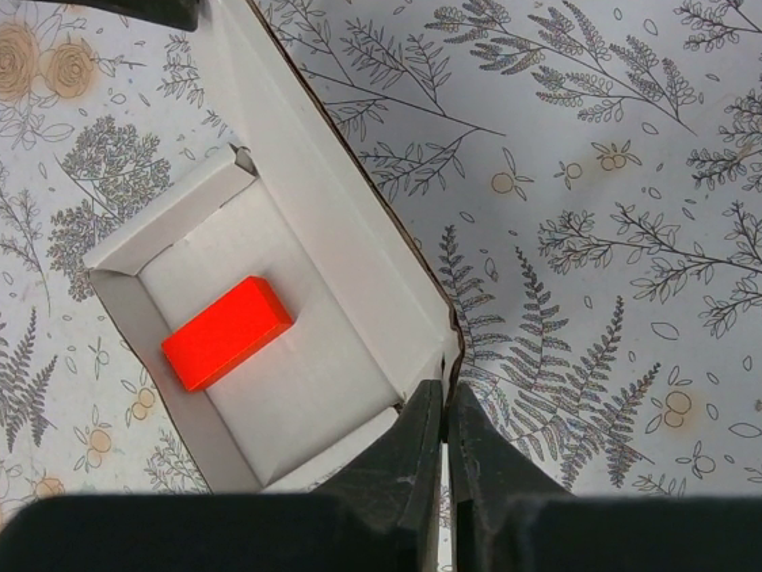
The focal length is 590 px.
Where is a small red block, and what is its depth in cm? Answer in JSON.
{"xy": [246, 319], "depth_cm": 23.9}
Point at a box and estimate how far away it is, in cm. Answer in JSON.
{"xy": [190, 248], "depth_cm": 26.3}
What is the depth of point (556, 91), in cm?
22.4
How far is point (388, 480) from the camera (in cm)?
8.2
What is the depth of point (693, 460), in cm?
21.5
